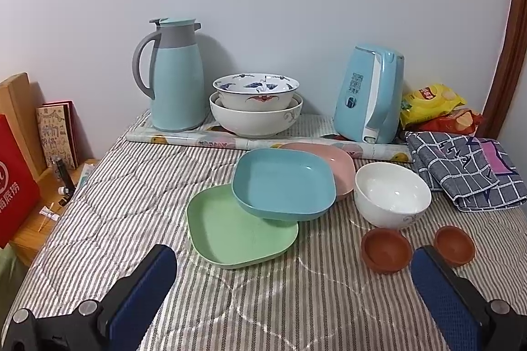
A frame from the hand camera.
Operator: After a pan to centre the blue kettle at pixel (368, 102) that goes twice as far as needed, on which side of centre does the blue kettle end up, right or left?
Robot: left
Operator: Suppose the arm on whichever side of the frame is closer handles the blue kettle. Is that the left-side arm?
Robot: no
